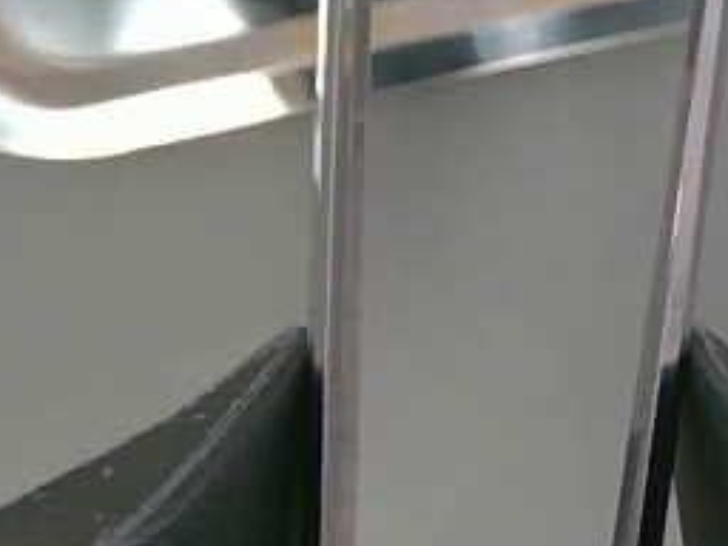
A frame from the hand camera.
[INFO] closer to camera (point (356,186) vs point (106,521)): Point (106,521).
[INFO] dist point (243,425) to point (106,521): 24 millimetres.
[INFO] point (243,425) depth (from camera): 109 millimetres.
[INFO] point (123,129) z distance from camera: 246 millimetres.
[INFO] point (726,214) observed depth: 257 millimetres.
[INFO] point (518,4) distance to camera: 246 millimetres.
